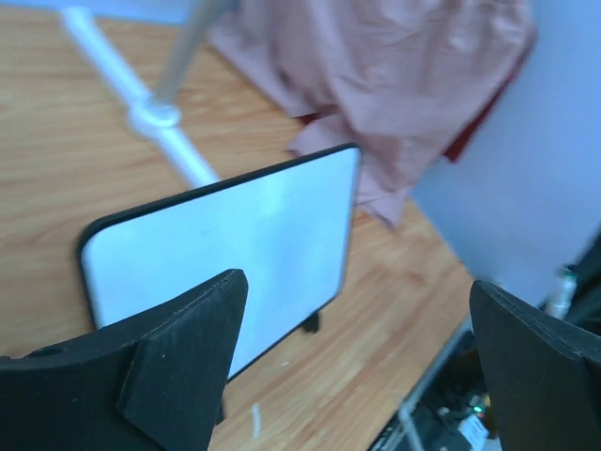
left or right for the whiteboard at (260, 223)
Left.
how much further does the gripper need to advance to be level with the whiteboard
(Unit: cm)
14.0 cm.
